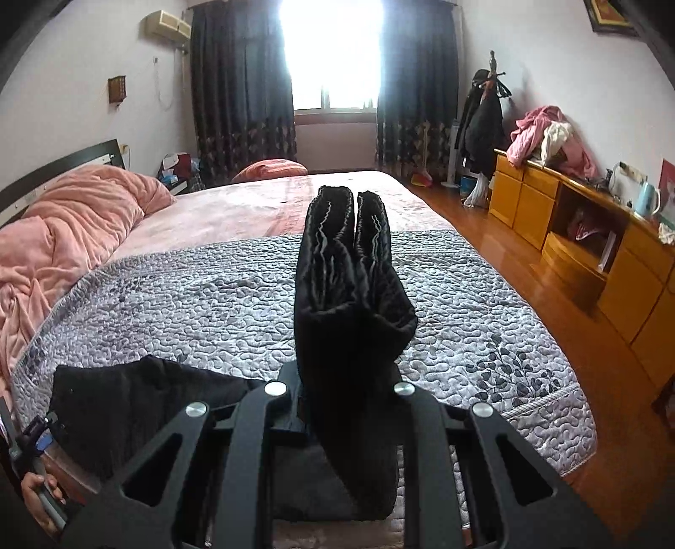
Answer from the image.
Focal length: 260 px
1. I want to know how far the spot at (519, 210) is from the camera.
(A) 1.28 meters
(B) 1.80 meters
B
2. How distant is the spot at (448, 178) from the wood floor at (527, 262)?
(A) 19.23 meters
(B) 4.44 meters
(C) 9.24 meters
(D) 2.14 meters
D
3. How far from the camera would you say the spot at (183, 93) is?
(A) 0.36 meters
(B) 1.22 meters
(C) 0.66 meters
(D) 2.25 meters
D
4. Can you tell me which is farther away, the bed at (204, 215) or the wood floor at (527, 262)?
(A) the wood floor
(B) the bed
A
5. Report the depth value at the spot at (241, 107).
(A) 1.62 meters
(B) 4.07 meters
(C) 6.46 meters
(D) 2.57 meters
D
